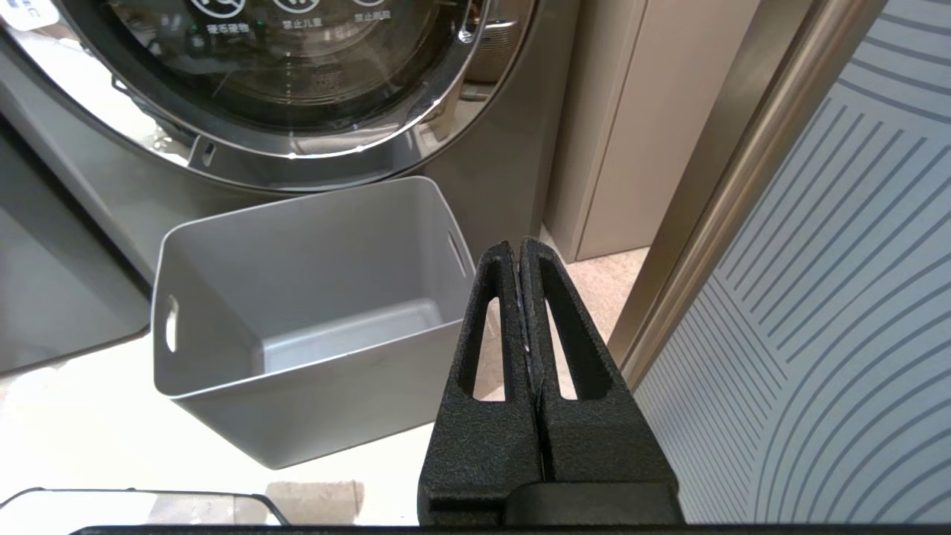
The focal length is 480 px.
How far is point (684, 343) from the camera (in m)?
0.48
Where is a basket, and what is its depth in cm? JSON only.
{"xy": [313, 319], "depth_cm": 82.3}
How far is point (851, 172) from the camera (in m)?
0.27
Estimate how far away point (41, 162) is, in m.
0.59
